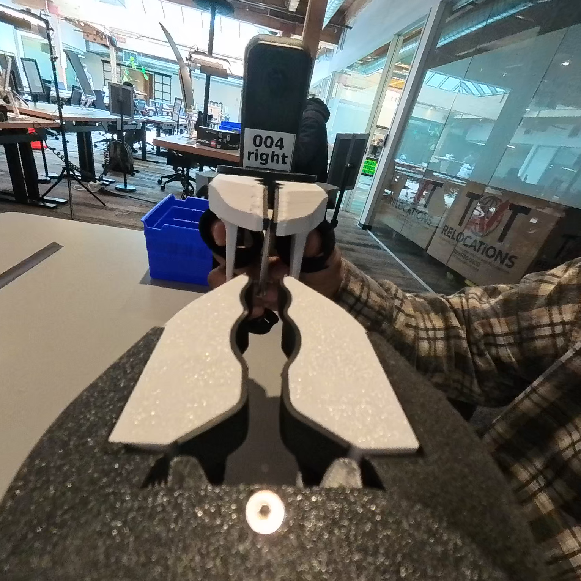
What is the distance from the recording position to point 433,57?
3.538 meters

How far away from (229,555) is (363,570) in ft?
0.063

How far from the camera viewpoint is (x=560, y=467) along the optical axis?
0.315 m

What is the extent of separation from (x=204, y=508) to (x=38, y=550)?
26 millimetres

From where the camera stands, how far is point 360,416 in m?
0.070

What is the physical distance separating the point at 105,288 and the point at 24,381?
0.199m

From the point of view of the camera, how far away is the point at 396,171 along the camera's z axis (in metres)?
3.958

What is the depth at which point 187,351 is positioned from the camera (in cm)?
8.3

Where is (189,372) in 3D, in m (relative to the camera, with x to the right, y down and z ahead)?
(-0.027, 0.021, 0.076)

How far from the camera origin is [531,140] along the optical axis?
2.249 metres

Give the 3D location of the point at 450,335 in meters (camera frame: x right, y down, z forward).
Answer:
(0.185, 0.054, 0.374)

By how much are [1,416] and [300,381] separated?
0.318m

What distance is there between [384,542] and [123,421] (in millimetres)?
54

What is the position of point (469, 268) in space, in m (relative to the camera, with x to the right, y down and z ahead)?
(1.494, -0.178, 2.727)

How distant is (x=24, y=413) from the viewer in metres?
0.250

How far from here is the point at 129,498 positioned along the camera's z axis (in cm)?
4.7

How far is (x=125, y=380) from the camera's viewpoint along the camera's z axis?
7.3 centimetres

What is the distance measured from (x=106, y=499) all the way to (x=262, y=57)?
24.4 cm
